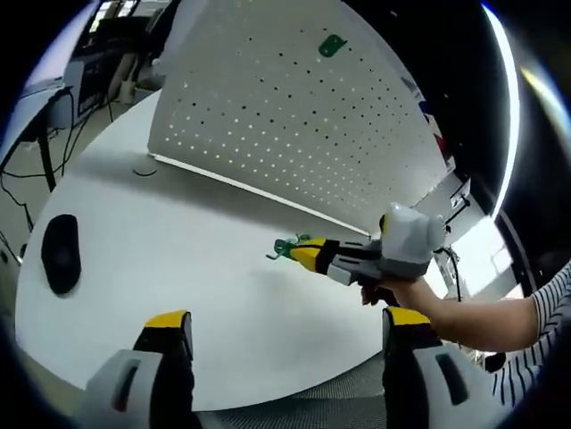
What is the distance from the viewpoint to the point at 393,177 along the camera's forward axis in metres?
0.42

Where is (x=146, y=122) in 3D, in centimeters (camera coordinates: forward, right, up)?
(31.5, -33.8, 24.2)

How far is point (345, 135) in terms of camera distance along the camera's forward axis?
0.32m

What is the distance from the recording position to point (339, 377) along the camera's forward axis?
0.772ft

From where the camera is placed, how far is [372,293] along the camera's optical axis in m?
0.23

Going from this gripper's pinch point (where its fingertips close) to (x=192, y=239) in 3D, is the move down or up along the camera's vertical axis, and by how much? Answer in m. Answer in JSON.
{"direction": "up", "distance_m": 0.027}

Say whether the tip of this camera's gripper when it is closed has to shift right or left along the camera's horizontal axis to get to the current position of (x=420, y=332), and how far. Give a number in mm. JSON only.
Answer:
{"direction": "right", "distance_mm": 69}

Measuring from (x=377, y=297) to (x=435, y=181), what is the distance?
1.573 feet

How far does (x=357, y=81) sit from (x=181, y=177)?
351mm

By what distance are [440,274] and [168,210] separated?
2.00m

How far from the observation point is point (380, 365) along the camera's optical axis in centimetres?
29.5

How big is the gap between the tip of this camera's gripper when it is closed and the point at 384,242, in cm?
13.0

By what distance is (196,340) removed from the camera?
0.17 meters

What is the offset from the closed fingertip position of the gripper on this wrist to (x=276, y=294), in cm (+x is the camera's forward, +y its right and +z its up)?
(15.2, -1.3, -6.0)

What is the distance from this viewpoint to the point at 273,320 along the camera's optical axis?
24.6cm

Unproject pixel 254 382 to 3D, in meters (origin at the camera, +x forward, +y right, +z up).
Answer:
(0.169, -0.039, -0.198)

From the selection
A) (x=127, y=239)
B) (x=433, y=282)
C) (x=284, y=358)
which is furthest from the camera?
(x=433, y=282)

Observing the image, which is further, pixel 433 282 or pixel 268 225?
pixel 433 282

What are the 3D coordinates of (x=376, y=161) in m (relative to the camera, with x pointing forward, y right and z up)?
(0.374, 0.205, 0.139)

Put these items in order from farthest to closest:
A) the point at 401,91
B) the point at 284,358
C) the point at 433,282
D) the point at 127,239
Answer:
the point at 433,282, the point at 401,91, the point at 284,358, the point at 127,239

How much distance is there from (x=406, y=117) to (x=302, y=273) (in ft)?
1.26

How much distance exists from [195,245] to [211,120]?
19.9cm

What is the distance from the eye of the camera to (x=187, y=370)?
62 mm

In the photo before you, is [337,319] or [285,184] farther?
[285,184]

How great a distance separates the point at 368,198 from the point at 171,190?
45.9 cm

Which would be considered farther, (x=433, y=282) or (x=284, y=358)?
(x=433, y=282)

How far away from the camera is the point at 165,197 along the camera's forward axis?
0.839 ft
